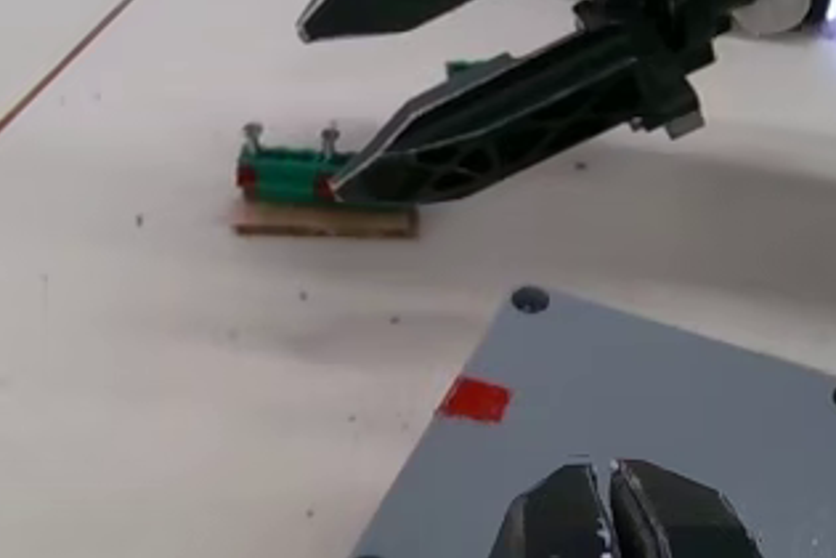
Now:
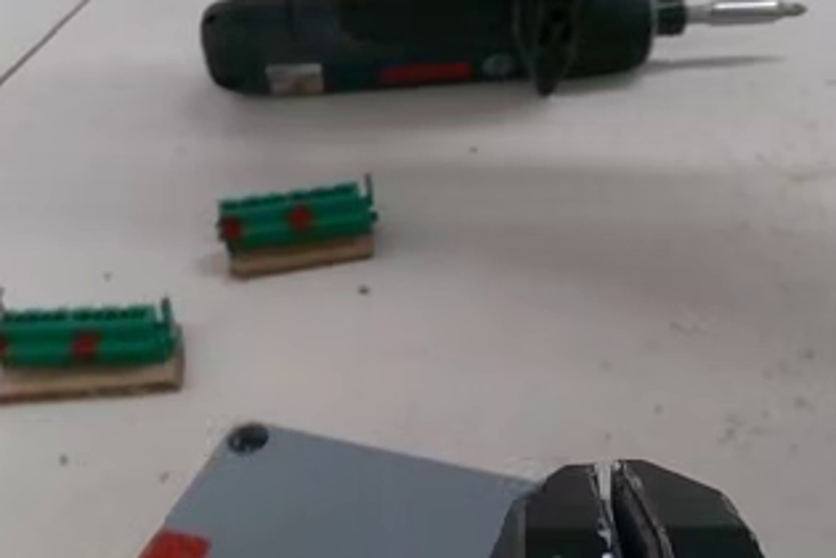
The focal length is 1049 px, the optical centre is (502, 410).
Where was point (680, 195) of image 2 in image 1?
out of view
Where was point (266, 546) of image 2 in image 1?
[575, 393]
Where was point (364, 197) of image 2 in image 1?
hidden
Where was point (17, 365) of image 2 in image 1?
[263, 198]
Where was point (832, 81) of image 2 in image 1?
out of view
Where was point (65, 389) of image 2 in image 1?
[305, 227]
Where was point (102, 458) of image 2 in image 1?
[341, 296]
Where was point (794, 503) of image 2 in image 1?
out of view
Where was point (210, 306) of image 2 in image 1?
hidden
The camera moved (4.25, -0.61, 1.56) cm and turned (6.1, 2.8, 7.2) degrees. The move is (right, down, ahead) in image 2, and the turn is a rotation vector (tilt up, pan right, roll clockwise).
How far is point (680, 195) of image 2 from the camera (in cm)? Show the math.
Same point in image 1: out of view, so can't triangulate
Depth by eye ≈ 35.4 cm
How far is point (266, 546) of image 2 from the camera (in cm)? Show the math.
Same point in image 1: (575, 393)
Lens distortion: small
Without the rotation = (575, 393) rotated by (-6.1, -2.8, -7.2) degrees = (528, 499)
Parallax in x = 528 - 266 = 262 px
Pixels from centre = 528 - 502 = 26 px
Depth = (focal length × move right - pixels from centre × move ahead) / parallax = (1049 × 4.25 - 26 × 1.56) / 262 = (4458.25 - 40.56) / 262 = 4417.69 / 262 = 16.9 cm
